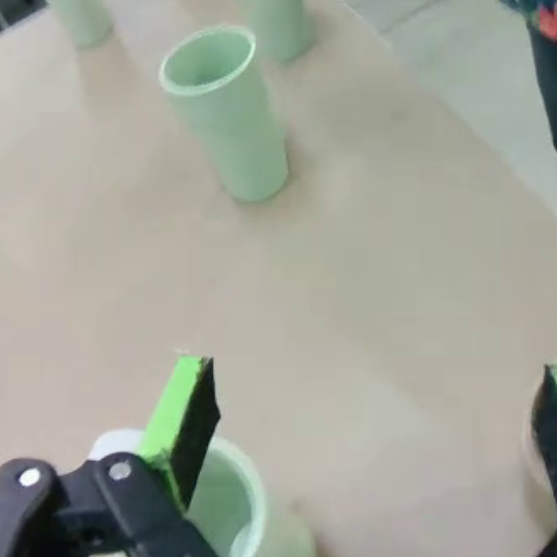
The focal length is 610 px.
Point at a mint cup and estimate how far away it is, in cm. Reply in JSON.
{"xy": [237, 99], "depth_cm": 50.7}
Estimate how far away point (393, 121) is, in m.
0.649
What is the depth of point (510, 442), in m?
0.413
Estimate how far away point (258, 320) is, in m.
0.526
